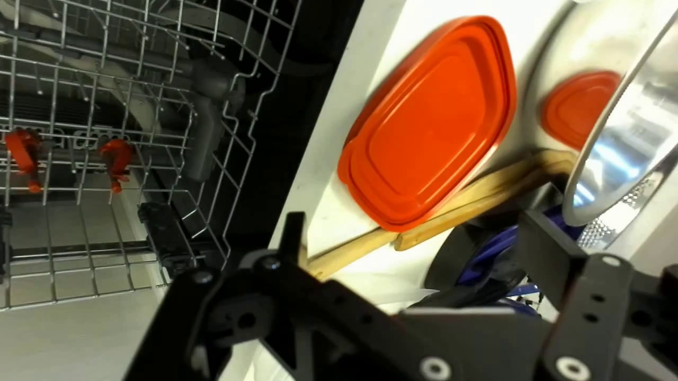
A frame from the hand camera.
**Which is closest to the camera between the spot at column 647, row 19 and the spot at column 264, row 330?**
the spot at column 264, row 330

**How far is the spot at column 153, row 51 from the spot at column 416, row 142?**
41.0 centimeters

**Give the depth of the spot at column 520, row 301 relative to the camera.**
59.2 centimeters

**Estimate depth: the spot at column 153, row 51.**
52.8 centimeters

